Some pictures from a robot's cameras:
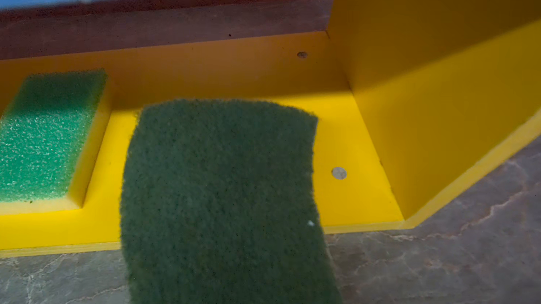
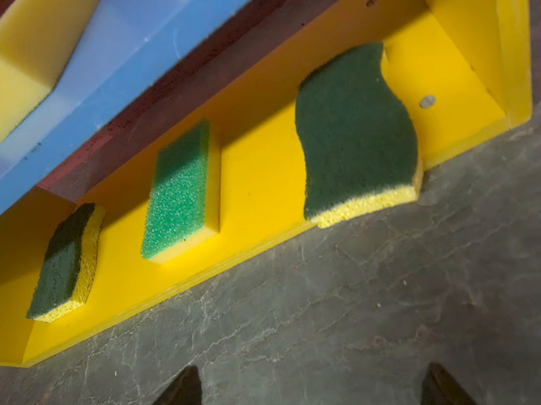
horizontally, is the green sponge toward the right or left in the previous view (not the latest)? left
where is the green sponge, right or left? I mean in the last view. right
